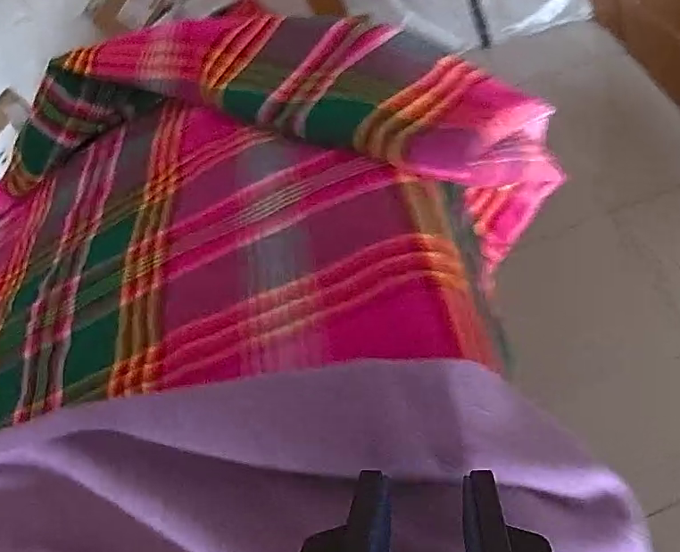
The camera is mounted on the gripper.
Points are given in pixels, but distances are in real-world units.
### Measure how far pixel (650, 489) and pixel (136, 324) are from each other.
~77.1 cm

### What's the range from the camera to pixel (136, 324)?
Roughly 24.4 cm.

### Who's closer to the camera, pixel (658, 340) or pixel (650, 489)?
Closer: pixel (650, 489)

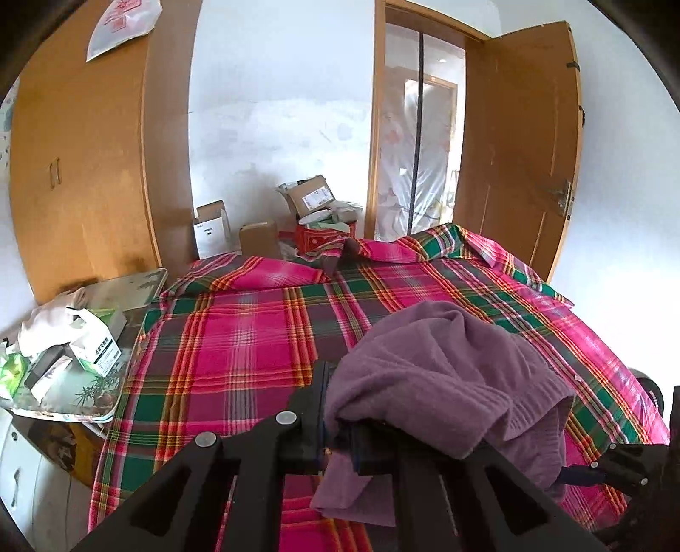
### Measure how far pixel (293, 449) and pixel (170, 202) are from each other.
~109.2 cm

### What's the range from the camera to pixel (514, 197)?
Roughly 115.2 cm.

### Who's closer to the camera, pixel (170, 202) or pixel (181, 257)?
Closer: pixel (170, 202)

